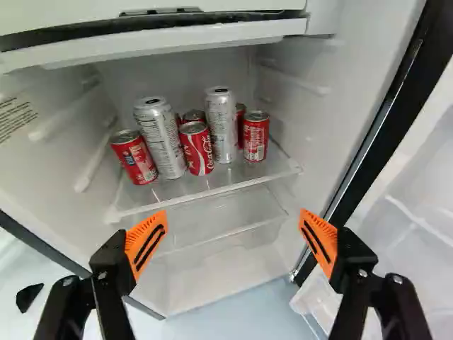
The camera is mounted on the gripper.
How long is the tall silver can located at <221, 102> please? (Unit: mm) 158mm
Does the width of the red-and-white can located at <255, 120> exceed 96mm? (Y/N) N
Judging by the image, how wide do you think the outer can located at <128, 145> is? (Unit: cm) 5.4cm
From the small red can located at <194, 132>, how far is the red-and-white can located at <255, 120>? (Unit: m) 0.128m
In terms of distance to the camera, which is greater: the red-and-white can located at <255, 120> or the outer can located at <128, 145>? the red-and-white can
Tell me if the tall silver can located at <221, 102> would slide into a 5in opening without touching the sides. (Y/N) Y
